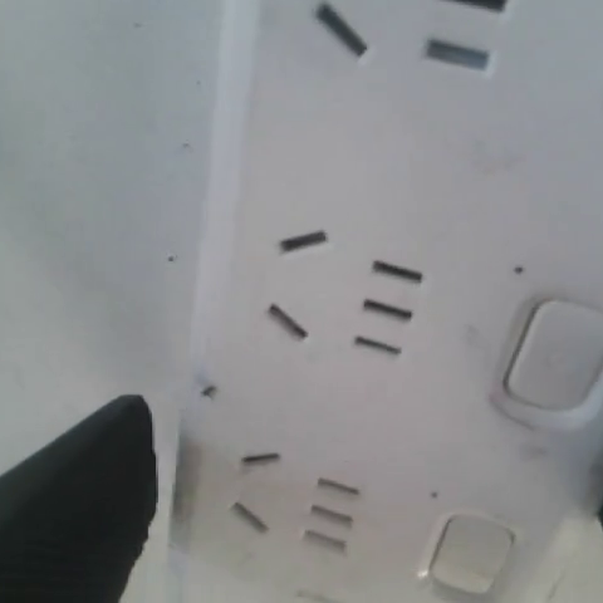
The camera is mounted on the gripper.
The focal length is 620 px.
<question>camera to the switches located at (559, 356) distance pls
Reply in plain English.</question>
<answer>About 9 centimetres.</answer>
